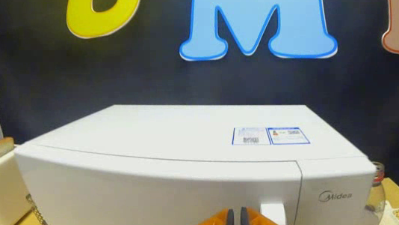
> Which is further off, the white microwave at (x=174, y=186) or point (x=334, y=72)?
point (x=334, y=72)
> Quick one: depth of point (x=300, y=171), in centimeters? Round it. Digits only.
17
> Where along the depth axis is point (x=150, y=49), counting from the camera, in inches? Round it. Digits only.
23
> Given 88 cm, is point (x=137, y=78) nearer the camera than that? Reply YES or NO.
YES
